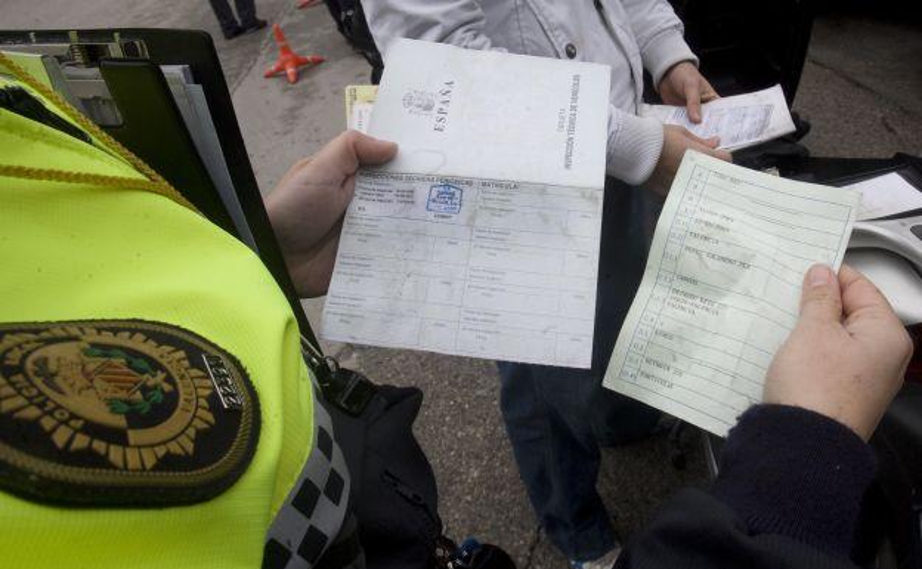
- What's the z-distance of the spot at column 225, row 194 from the camera?
(A) 542mm (B) 335mm
- (A) 542mm
- What's the z-distance of the vehicle registration document at column 476, row 209 from the camera?
(A) 655mm (B) 1040mm (C) 1651mm
- (A) 655mm
- What's the z-distance of the spot at column 820, row 479 from the camera?
(A) 242mm (B) 498mm (C) 117mm
- (B) 498mm
- What's the z-distance of the ribbed cuff at column 795, row 476 from the camera?
(A) 500mm (B) 88mm (C) 158mm (D) 281mm
- (A) 500mm
